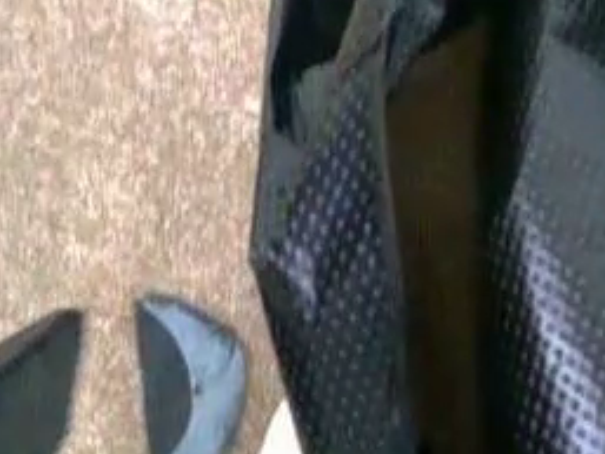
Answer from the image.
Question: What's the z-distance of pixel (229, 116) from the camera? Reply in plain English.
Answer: About 36.9 cm.

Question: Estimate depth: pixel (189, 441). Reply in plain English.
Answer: Roughly 31.8 cm.

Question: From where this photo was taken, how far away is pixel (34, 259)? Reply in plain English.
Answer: Close to 32.5 cm.

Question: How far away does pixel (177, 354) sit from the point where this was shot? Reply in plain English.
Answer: It's 32.6 cm away.

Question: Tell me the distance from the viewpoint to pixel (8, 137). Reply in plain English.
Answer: About 33.7 cm from the camera.

